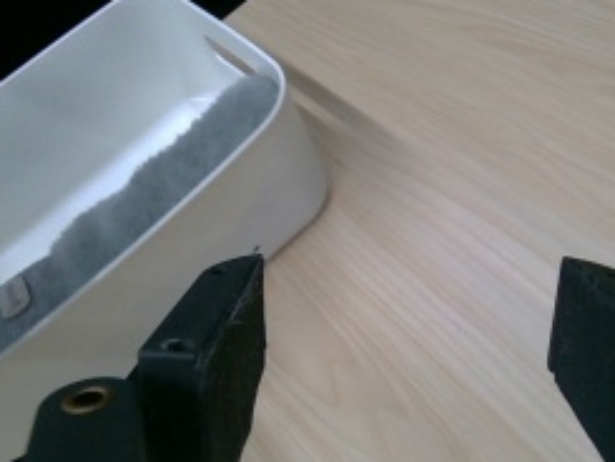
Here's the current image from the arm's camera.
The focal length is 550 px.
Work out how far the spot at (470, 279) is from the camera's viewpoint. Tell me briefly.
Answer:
Roughly 29.6 cm from the viewpoint.
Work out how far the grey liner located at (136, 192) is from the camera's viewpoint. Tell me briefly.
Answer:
Roughly 32.1 cm from the viewpoint.
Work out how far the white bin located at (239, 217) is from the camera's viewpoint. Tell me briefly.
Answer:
Roughly 29.8 cm from the viewpoint.
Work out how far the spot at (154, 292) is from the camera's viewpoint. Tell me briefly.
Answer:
Roughly 29.0 cm from the viewpoint.
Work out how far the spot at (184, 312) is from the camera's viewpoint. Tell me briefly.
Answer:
Roughly 8.1 cm from the viewpoint.
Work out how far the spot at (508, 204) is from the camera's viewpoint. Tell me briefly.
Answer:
Roughly 31.2 cm from the viewpoint.
